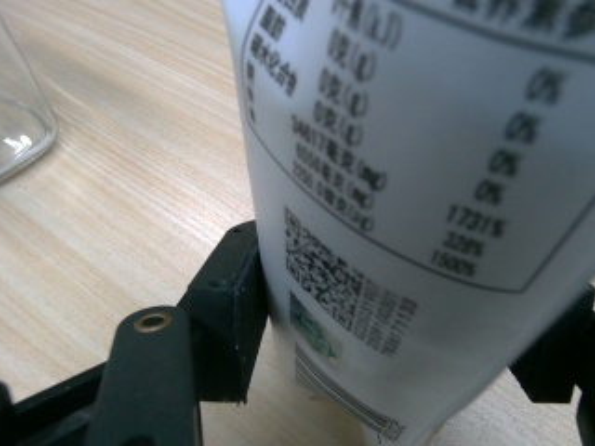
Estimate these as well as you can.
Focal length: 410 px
[request] Tell me: pixel (220, 168) or the white pouch at (462, 186), which is nearer the camera?
[reply] The white pouch at (462, 186)
[request] What's the spatial distance between pixel (285, 266) and the white pouch at (462, 186)?
[reply] Approximately 1.4 inches
[request] Is it the case that pixel (571, 391) lies farther from the camera than pixel (214, 171)?
[reply] No
[request] Give me the range from the camera to pixel (285, 266).
[reply] Approximately 2.6 inches
